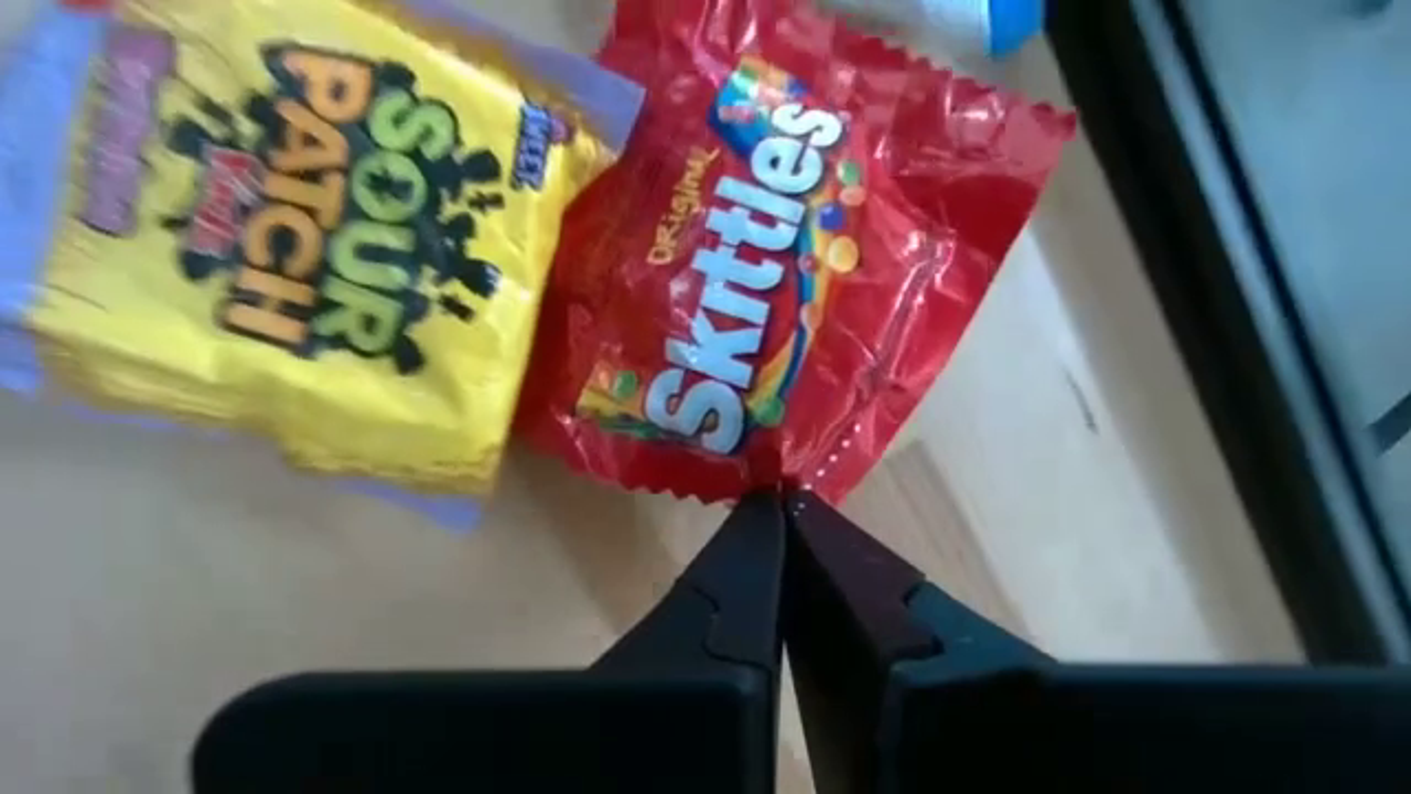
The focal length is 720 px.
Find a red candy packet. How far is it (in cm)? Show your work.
Location: (790, 234)
Edge pixels: (589, 192), (952, 345)
Apparent span = √((952 − 589)² + (345 − 192)²) = 394 px
Real span ≈ 6.3 cm
Depth = focal length × real span ÷ apparent span = 720 × 6.3 ÷ 394 = 11.5 cm
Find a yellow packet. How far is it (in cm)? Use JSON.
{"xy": [331, 175], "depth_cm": 9.4}
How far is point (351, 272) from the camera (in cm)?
9.4
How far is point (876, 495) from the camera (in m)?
0.144
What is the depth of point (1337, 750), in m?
0.035
